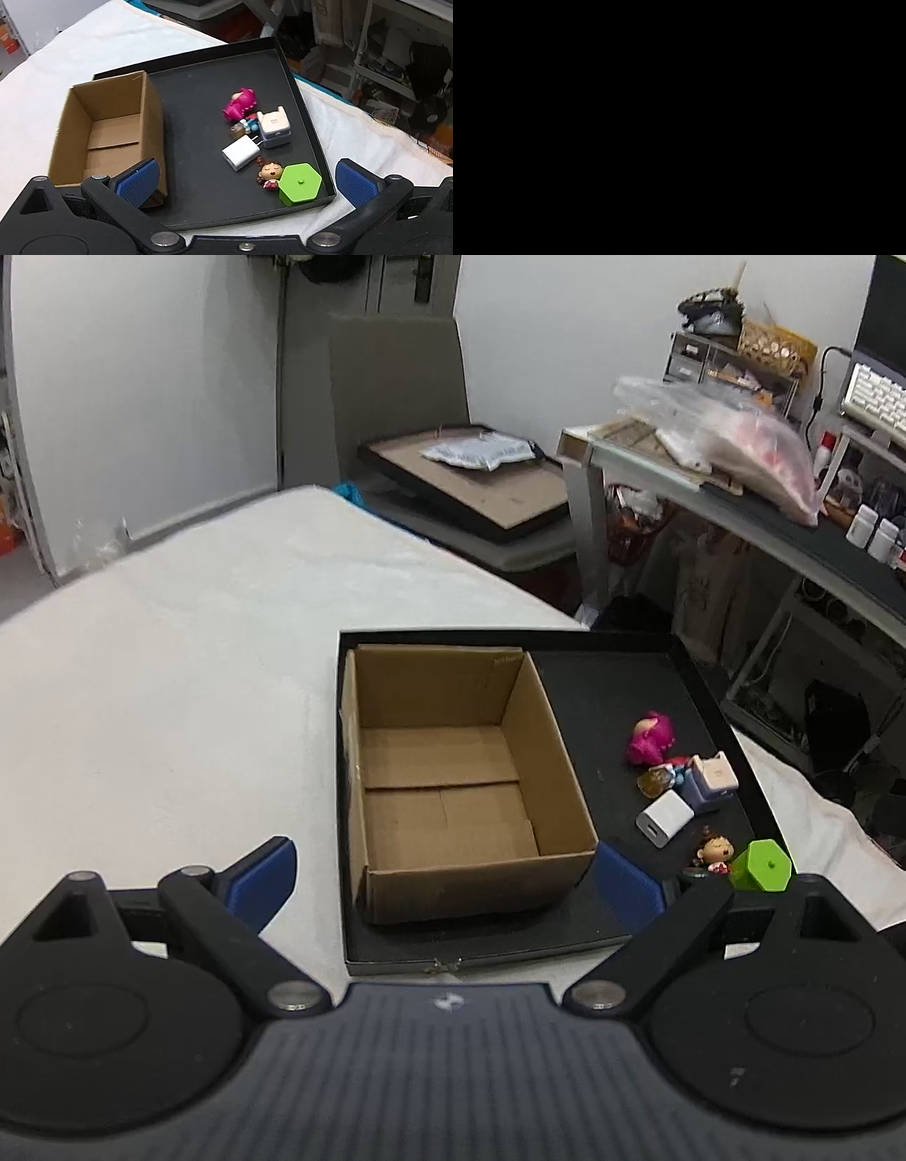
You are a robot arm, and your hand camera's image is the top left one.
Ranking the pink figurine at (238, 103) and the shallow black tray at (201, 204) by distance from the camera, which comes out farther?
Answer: the pink figurine
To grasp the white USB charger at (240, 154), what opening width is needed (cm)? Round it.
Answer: approximately 5 cm
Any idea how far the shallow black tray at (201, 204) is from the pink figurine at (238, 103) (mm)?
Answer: approximately 170 mm
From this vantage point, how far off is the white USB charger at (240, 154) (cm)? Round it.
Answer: approximately 39 cm
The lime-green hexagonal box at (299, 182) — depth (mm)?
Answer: approximately 324 mm
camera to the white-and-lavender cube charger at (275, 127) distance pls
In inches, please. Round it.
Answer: approximately 15 in
